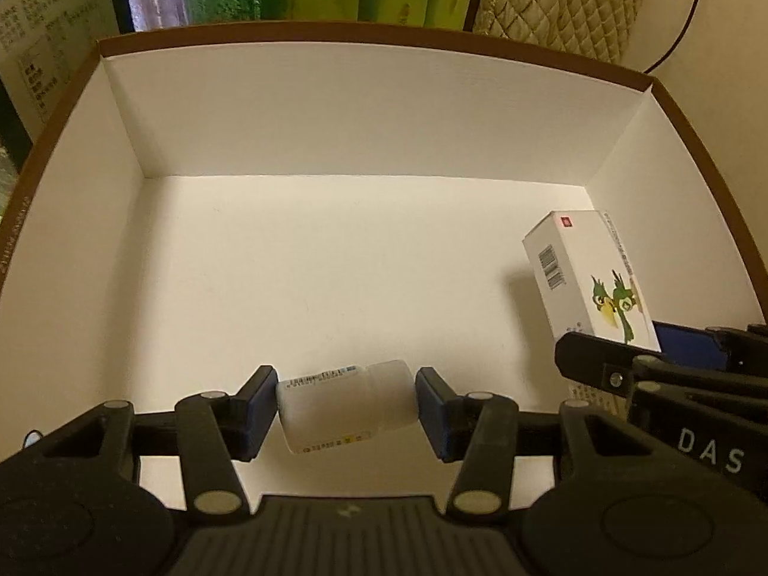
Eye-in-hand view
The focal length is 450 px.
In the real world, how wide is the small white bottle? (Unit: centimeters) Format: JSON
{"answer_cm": 2.3}
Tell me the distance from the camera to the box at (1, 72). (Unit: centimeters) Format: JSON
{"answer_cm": 15.3}
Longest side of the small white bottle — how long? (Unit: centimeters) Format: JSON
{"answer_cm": 4.3}
